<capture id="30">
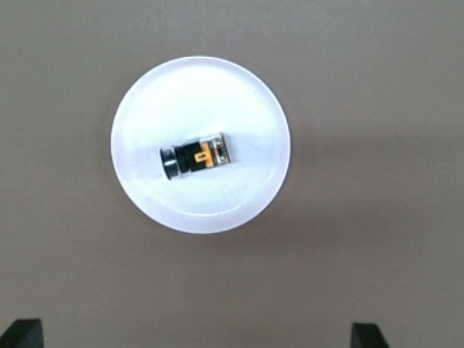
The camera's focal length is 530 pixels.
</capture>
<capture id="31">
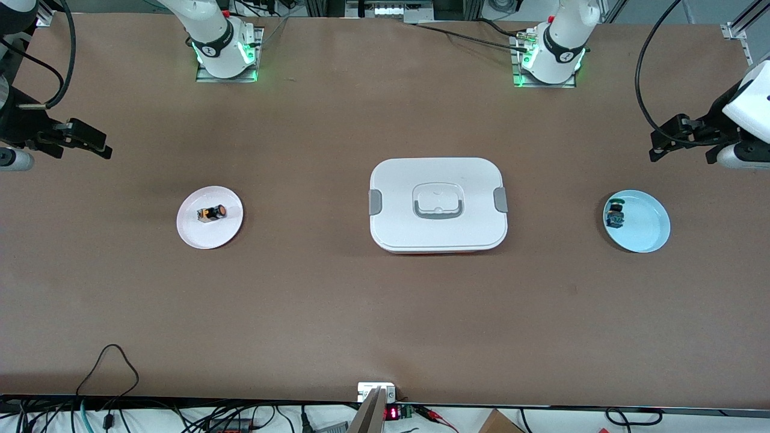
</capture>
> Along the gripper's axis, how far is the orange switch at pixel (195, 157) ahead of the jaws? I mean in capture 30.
36.0 cm
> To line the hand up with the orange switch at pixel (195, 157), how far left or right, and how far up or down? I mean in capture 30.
2.6 cm left / 0.7 cm up
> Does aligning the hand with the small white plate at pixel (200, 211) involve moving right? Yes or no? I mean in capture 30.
no
